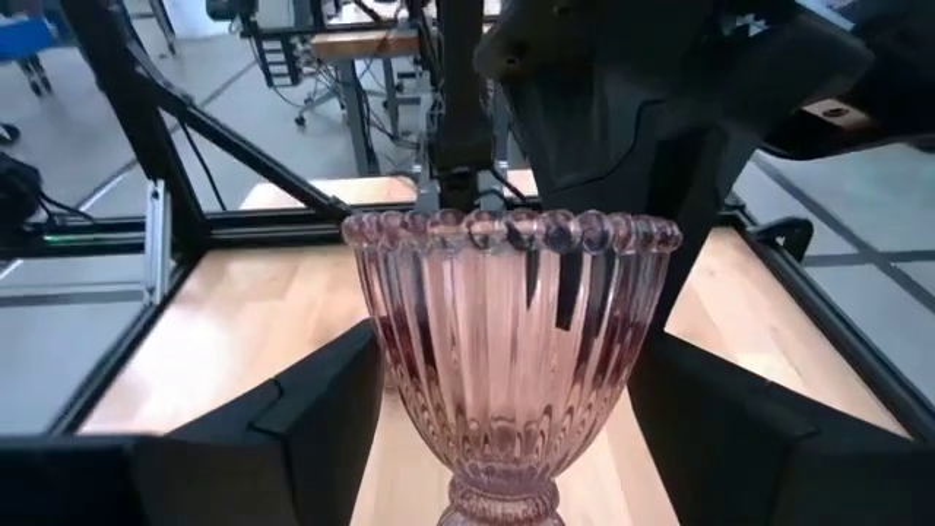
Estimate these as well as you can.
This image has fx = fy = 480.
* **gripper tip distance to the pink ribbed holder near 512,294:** 3.7cm
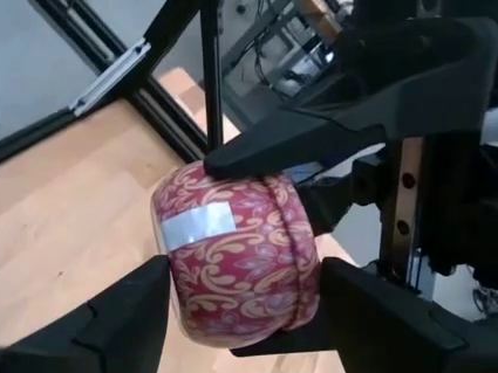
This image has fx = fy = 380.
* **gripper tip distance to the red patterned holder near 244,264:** 1.1cm
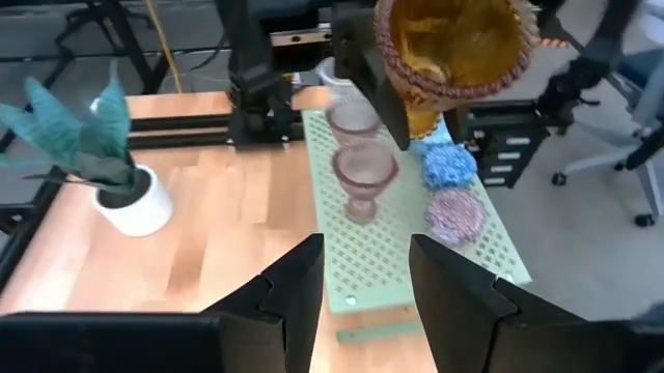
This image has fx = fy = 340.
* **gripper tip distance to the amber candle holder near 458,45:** 10.8cm
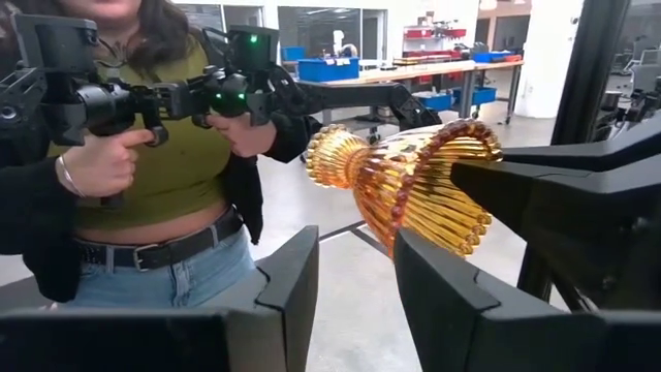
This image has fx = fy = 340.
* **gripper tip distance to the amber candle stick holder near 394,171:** 3.4cm
